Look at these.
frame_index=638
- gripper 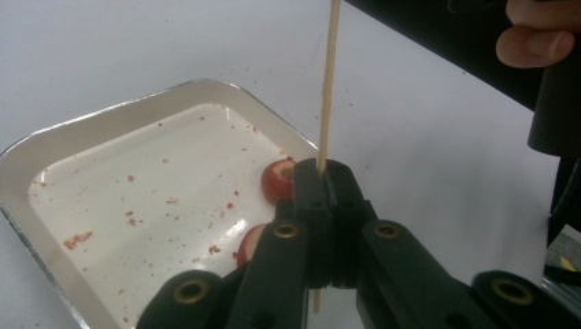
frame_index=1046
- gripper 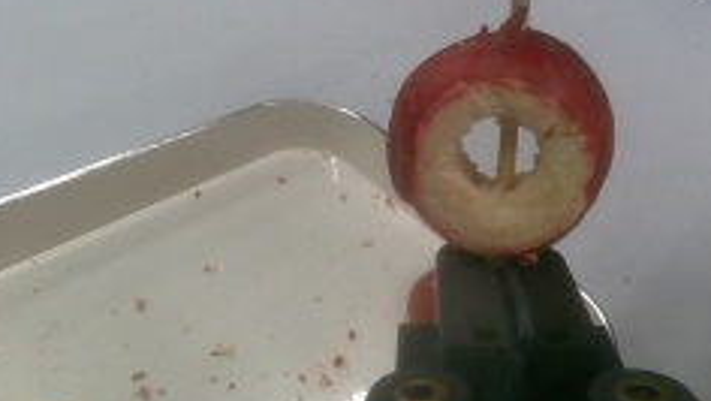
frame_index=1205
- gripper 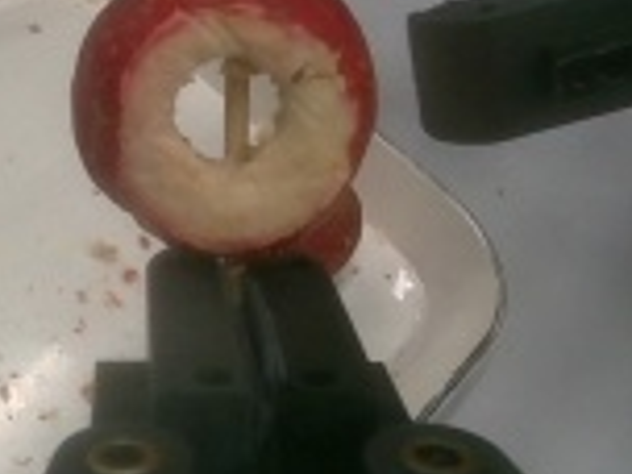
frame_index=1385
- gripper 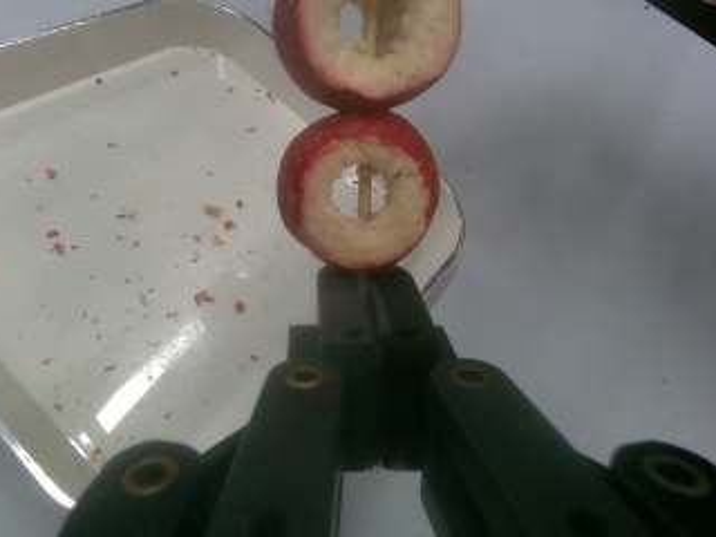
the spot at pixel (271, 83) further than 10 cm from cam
yes
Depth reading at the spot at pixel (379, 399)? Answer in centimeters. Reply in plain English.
The picture puts the spot at pixel (379, 399) at a depth of 8.0 cm.
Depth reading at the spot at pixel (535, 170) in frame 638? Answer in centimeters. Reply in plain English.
The distance between the camera and the spot at pixel (535, 170) in frame 638 comes out to 28.8 cm.
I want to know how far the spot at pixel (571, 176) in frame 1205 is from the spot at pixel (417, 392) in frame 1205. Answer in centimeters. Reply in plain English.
Going straight from the spot at pixel (571, 176) in frame 1205 to the spot at pixel (417, 392) in frame 1205 covers 10.8 cm.
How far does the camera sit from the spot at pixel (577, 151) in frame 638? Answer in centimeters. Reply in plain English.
The picture puts the spot at pixel (577, 151) in frame 638 at a depth of 11.3 cm.
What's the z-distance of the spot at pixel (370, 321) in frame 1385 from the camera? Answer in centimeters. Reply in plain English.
The camera sees the spot at pixel (370, 321) in frame 1385 at a depth of 8.8 cm.
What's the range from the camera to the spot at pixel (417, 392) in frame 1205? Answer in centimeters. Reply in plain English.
The distance between the lens and the spot at pixel (417, 392) in frame 1205 is 18.8 cm.
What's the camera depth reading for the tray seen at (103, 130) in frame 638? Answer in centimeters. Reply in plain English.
The picture puts the tray seen at (103, 130) in frame 638 at a depth of 17.5 cm.
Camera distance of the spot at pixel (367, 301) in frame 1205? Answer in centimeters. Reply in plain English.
The depth at the spot at pixel (367, 301) in frame 1205 is 20.8 cm.
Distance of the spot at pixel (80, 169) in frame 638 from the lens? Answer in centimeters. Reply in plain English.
The distance between the camera and the spot at pixel (80, 169) in frame 638 comes out to 16.2 cm.
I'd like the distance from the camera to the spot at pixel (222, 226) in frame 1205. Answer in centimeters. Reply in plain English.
From the lens, the spot at pixel (222, 226) in frame 1205 is about 9.2 cm away.
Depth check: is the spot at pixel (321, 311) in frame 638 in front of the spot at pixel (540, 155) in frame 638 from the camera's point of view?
yes
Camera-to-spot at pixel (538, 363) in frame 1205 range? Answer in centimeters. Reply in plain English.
From the lens, the spot at pixel (538, 363) in frame 1205 is about 22.1 cm away.
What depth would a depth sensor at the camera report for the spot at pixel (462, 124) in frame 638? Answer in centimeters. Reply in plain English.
Measured from the camera, the spot at pixel (462, 124) in frame 638 is 31.1 cm away.
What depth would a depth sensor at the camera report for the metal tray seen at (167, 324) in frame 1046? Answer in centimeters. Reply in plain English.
Relative to the camera, the metal tray seen at (167, 324) in frame 1046 sits at a depth of 18.5 cm.
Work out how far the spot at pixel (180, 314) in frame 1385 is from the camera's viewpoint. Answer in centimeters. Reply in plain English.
The range from the camera to the spot at pixel (180, 314) in frame 1385 is 13.6 cm.
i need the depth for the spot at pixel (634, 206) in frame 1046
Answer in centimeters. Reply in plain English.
Judging by eye, the spot at pixel (634, 206) in frame 1046 is 25.6 cm from the camera.
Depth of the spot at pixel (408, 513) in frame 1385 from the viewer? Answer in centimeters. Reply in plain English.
Judging by eye, the spot at pixel (408, 513) in frame 1385 is 13.3 cm from the camera.
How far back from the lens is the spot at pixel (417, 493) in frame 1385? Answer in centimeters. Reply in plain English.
The depth at the spot at pixel (417, 493) in frame 1385 is 13.7 cm.
